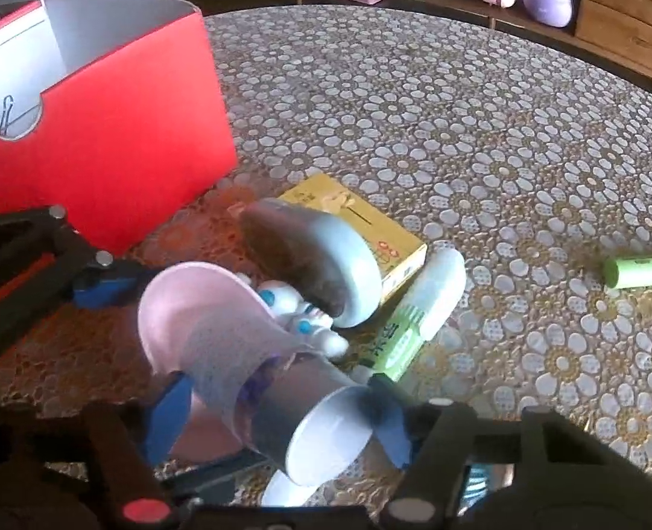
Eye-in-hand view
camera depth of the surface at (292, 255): 19.5 cm
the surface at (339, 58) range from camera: 37.3 cm
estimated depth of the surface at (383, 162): 27.8 cm
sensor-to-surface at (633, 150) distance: 28.6 cm
